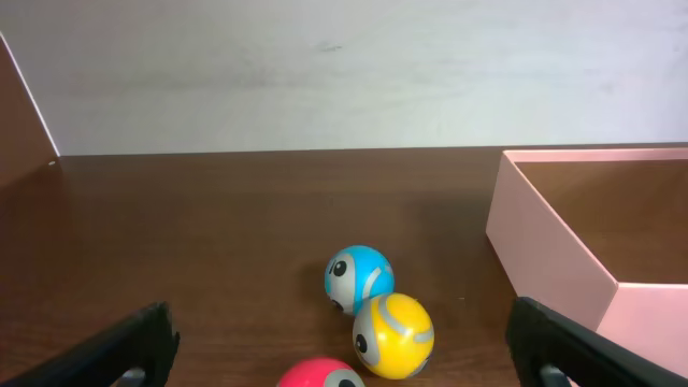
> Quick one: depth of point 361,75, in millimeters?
~567 millimeters.
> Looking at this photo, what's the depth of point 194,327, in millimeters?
~301 millimeters.
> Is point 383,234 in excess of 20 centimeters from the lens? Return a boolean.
True
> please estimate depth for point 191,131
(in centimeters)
~61.6 centimeters.
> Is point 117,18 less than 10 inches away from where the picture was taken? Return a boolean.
False
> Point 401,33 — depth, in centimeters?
~53.7 centimeters.
